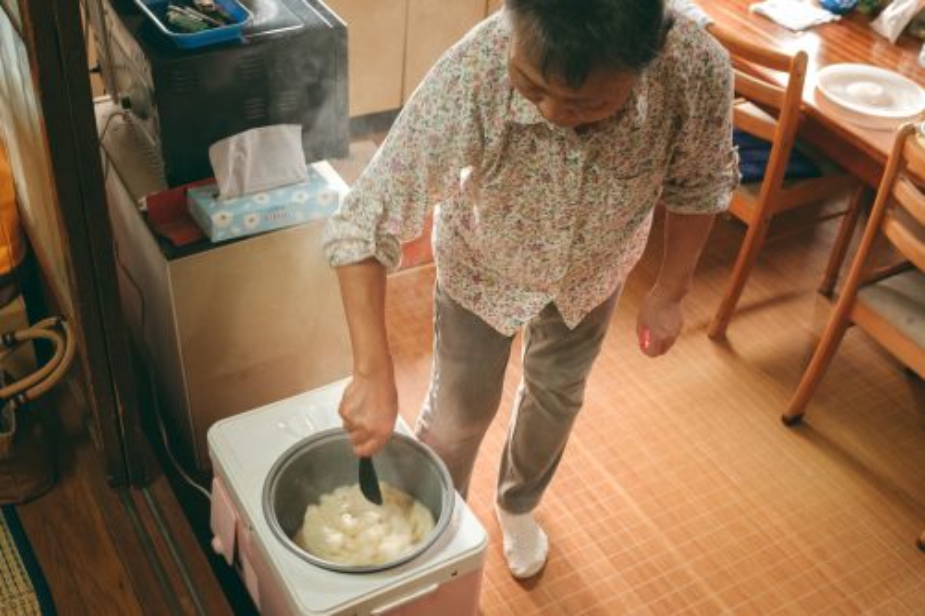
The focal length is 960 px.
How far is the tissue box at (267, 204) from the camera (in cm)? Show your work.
Opposite edges: (192, 218), (347, 186)
Physical size ~ 30.5 cm
Size in pixels = sqrt((347 - 192)**2 + (218 - 186)**2) = 158 px
Distance from the camera = focal length * physical size / size in pixels = 960 * 30.5 / 158 = 185.3 cm
